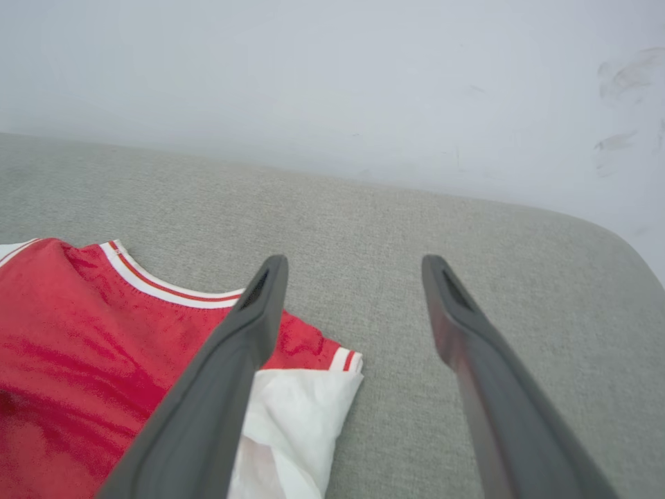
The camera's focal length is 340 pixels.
(1) Nearer to camera: the surface at x=623, y=348, or the surface at x=405, y=208?
Solution: The surface at x=623, y=348
(2) What's the depth to the surface at x=192, y=408?
Solution: 65 millimetres
(3) Could you figure out which of the surface at x=79, y=379 and the surface at x=242, y=272 is farther away?
Solution: The surface at x=242, y=272
(4) What's the distance to the surface at x=172, y=229 from the camera position?
Solution: 329 millimetres
